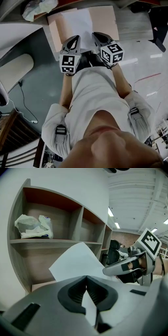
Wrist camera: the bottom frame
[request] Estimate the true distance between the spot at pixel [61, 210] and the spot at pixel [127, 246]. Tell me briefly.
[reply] About 537.8 cm.
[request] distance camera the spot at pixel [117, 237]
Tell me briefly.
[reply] The depth is 416.1 cm.
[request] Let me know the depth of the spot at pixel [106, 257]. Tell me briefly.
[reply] The depth is 58.6 cm.
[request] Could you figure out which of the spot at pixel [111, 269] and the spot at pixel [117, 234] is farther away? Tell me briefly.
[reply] The spot at pixel [117, 234], I'd say.
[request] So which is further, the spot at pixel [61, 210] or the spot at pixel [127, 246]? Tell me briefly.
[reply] Looks like the spot at pixel [127, 246].
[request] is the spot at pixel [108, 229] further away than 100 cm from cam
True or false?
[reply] False.
